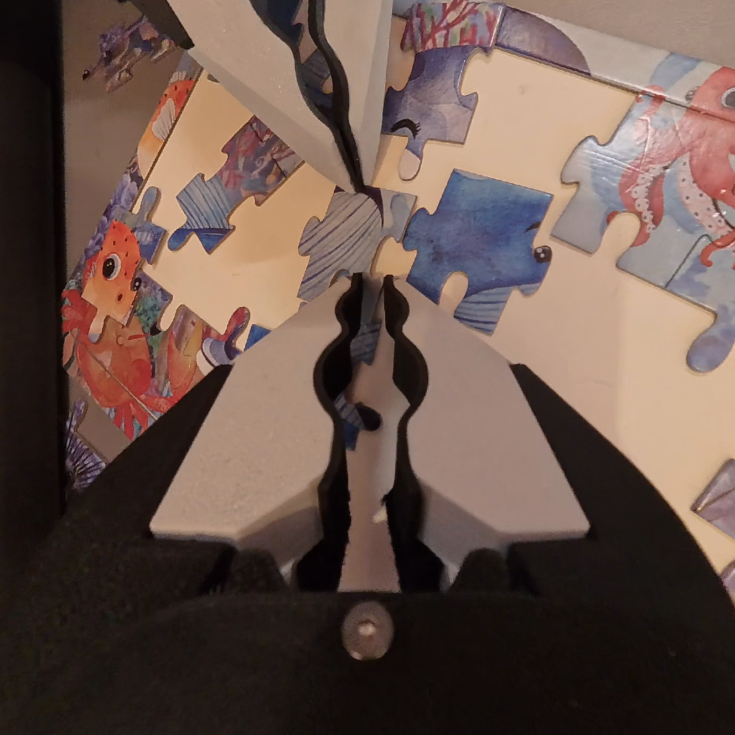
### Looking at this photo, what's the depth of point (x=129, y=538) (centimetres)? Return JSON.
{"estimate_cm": 6.6}

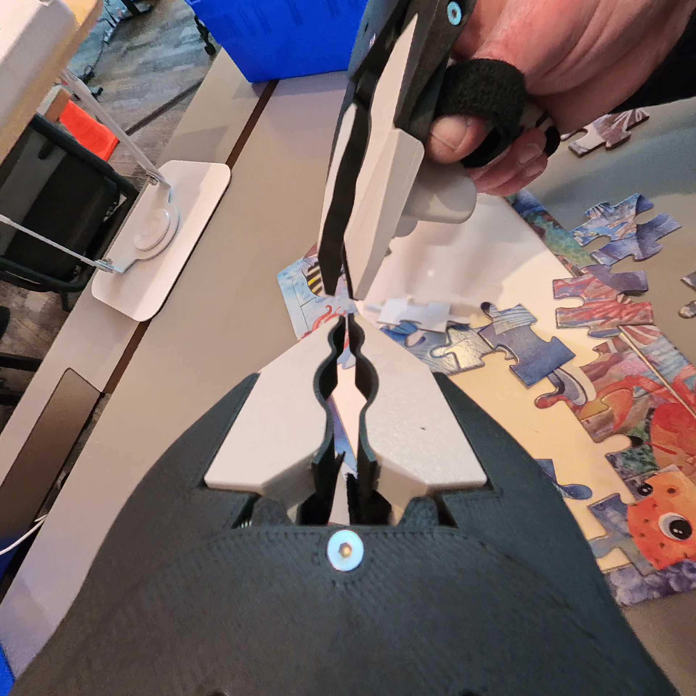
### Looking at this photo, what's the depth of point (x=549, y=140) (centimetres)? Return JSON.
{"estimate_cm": 16.3}

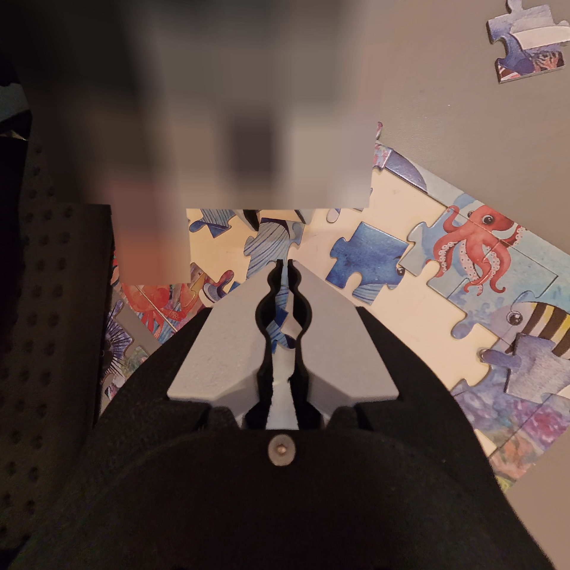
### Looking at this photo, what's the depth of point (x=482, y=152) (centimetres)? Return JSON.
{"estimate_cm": 15.1}

